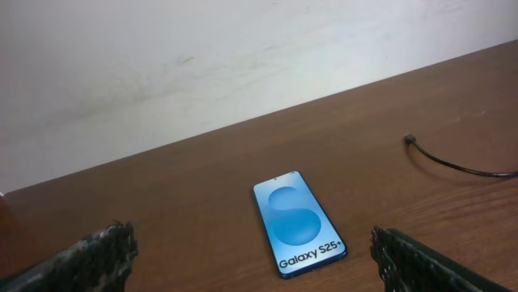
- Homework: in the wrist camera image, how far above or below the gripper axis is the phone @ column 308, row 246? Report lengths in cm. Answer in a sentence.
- According to the wrist camera, the phone sits relative to the claw's center line at 14.7 centimeters down.
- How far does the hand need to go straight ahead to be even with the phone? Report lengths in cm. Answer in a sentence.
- Only counting the approach direction, the phone is forward of the fingertip plane by 13.5 centimeters.
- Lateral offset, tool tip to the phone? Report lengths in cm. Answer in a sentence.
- Centering the tool tip on the phone calls for a sideways translation of 5.3 centimeters right.
